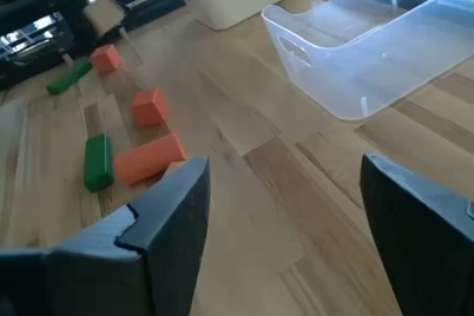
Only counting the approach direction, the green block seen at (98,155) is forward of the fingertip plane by 25.0cm.
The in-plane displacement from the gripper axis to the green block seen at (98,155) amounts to 16.8cm to the left and 12.9cm down.
